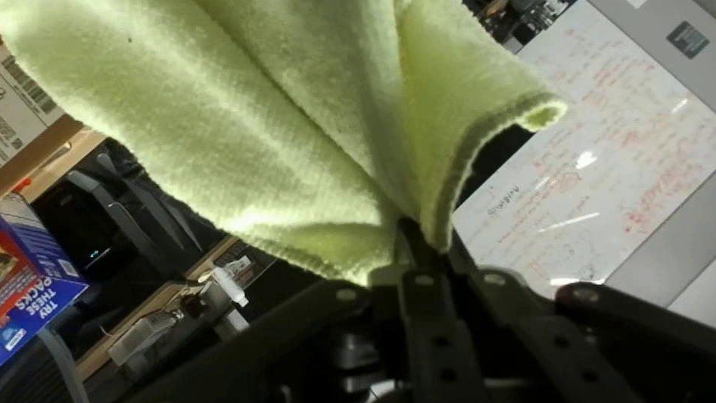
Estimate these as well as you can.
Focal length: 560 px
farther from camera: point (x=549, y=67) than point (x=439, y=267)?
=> Yes.
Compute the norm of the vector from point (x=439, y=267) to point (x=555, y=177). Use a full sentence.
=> Measured point to point, point (x=439, y=267) and point (x=555, y=177) are 9.9 feet apart.
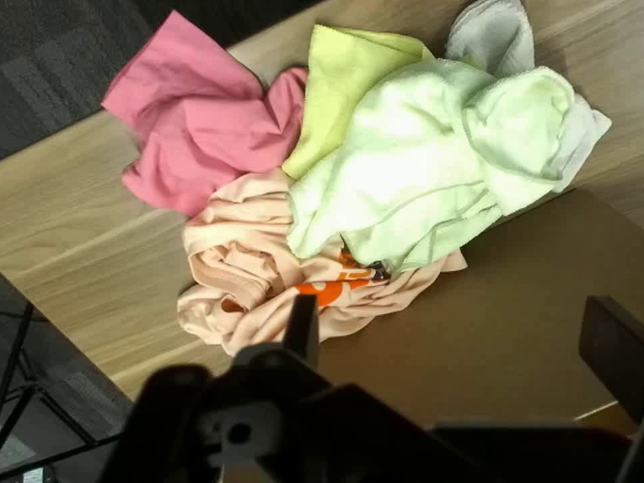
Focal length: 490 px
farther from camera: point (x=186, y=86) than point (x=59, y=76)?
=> No.
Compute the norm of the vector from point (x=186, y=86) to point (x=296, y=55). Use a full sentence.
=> Measured point to point, point (x=186, y=86) and point (x=296, y=55) are 0.3 feet apart.
